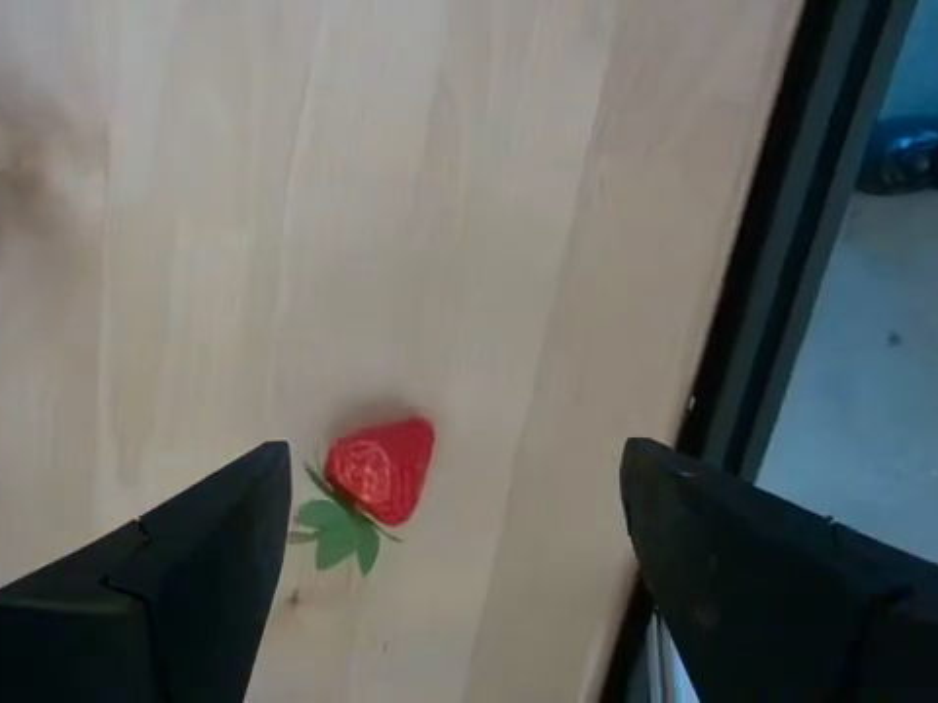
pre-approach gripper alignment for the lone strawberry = left by 0.4 inches; down by 1.6 inches
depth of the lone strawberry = 7.5 inches
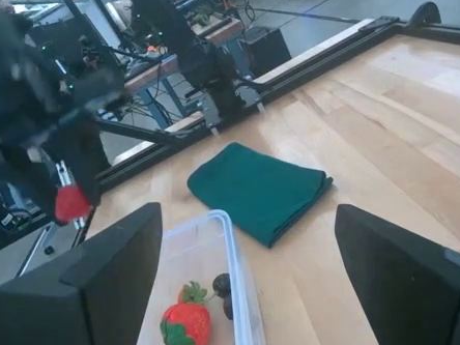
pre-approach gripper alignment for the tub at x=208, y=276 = left by 1.1 inches; down by 7.7 inches
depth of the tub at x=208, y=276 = 14.9 inches
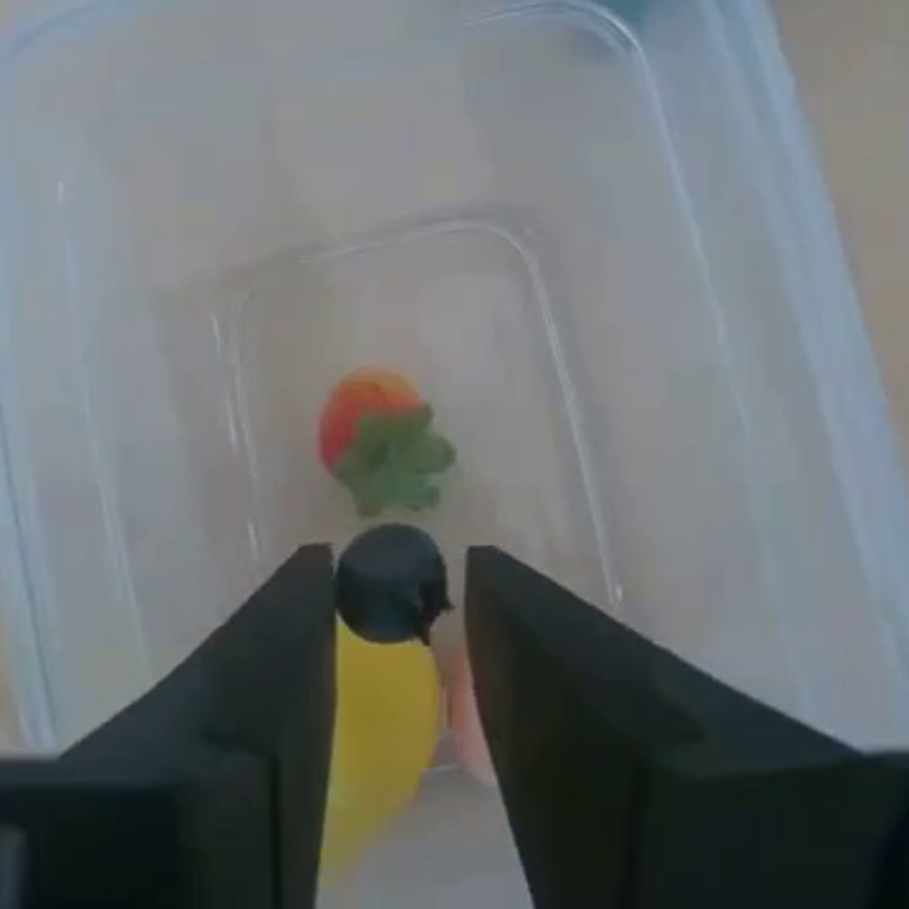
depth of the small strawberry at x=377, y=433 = 7.6 inches
